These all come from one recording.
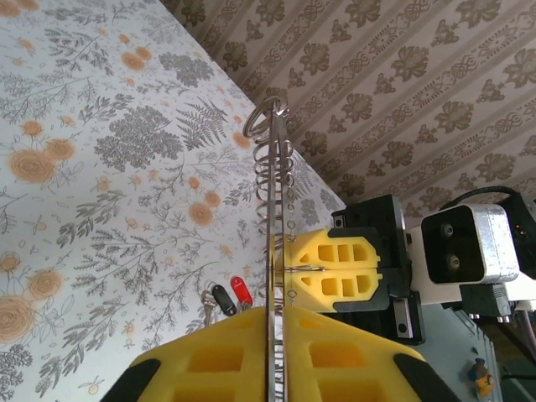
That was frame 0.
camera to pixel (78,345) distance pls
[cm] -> 32.6
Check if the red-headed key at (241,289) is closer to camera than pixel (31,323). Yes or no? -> No.
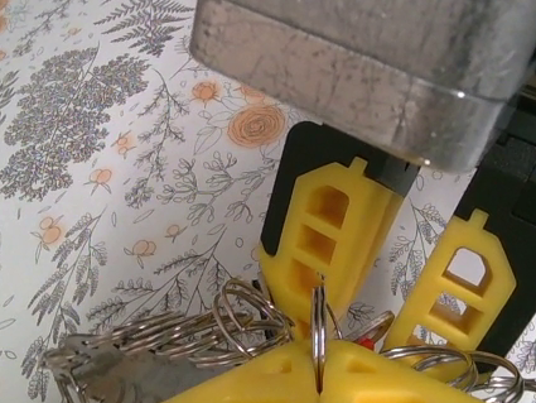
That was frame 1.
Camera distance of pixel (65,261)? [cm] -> 29.3
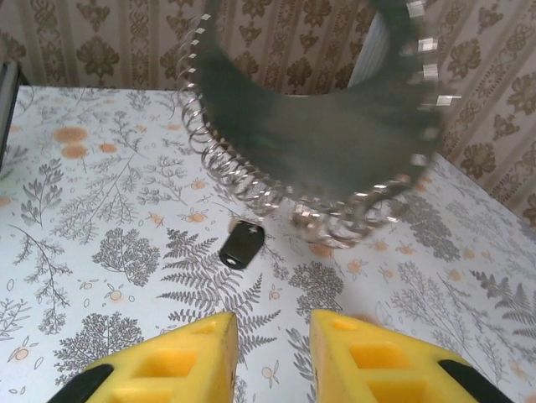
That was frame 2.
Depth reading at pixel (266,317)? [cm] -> 29.9
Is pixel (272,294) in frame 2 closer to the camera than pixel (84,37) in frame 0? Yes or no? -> Yes.
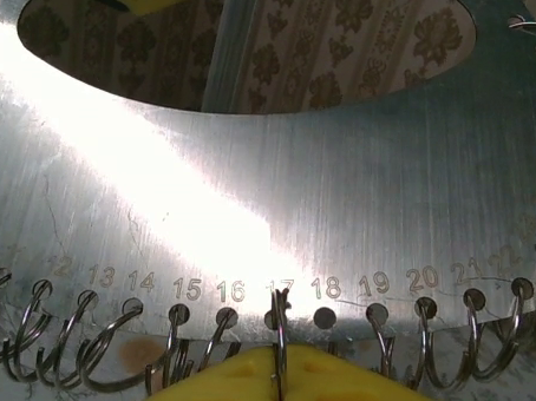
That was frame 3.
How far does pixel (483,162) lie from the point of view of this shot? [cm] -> 10.4
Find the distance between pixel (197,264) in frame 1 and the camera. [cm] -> 27.4
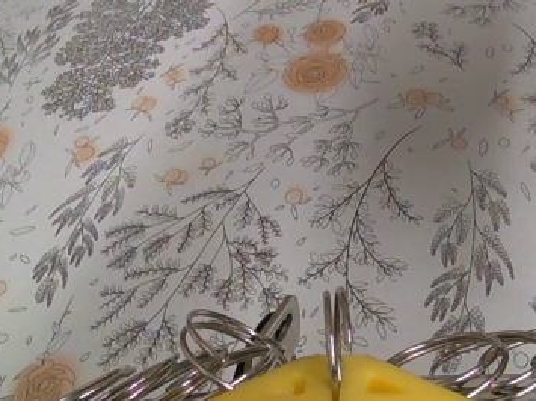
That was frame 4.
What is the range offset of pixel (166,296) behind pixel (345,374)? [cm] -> 19.1
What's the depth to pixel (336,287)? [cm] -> 25.8
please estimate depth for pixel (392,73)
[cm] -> 34.1
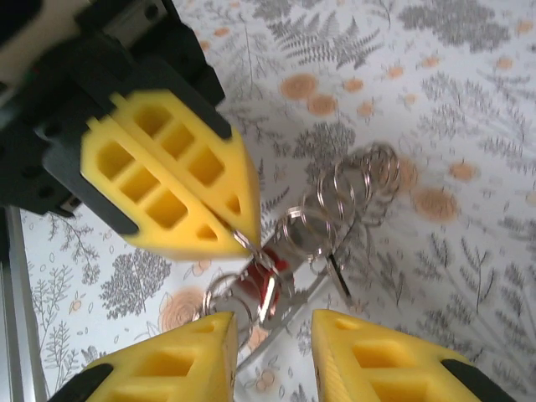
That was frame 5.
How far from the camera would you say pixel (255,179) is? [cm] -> 12.1
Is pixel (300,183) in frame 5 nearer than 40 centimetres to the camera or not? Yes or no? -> Yes.
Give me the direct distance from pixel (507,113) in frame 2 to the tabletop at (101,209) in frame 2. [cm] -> 65.5
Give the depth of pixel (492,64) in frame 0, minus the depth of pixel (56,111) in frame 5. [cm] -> 48.1
